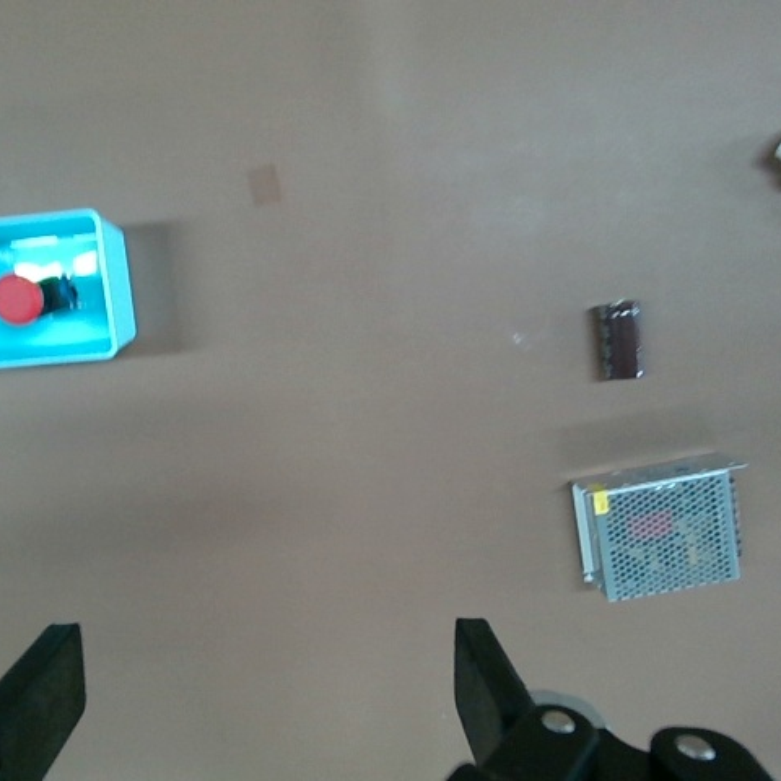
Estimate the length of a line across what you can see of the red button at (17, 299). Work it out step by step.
Actual span: about 3.6 cm
Edges: (9, 323), (25, 278)
Span in the image = sqrt((25 - 9)^2 + (323 - 278)^2) = 48 px
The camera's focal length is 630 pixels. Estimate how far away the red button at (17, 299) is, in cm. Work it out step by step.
Depth = focal length * actual span / span in the image = 630 * 3.6 / 48 = 47.2 cm
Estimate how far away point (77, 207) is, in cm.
52.5
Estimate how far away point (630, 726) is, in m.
0.585
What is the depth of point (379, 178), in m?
0.509
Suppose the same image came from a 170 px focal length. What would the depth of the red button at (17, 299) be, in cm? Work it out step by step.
Depth = focal length * actual span / span in the image = 170 * 3.6 / 48 = 12.8 cm
